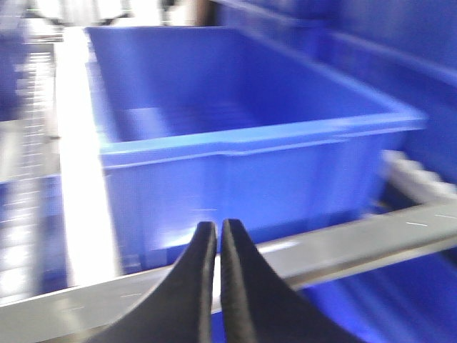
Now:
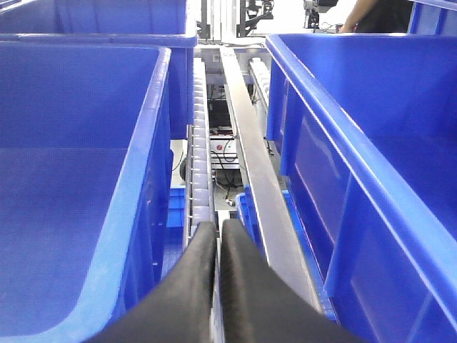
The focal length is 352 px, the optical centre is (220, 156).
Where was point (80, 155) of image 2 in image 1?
out of view
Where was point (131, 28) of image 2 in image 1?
out of view
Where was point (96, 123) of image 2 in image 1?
out of view
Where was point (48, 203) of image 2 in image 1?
out of view
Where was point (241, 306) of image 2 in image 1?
on the gripper
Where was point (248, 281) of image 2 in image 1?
on the gripper
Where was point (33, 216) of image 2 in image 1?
out of view
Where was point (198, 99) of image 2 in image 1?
[40, 88]
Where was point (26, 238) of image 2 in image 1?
out of view
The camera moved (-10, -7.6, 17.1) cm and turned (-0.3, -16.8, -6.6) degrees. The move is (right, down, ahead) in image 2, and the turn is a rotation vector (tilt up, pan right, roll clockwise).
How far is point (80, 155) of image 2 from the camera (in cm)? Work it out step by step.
In image 1: out of view, so can't triangulate
Depth ≈ 51.2 cm
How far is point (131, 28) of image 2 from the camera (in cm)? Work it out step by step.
In image 1: out of view, so can't triangulate
Depth ≈ 88.5 cm
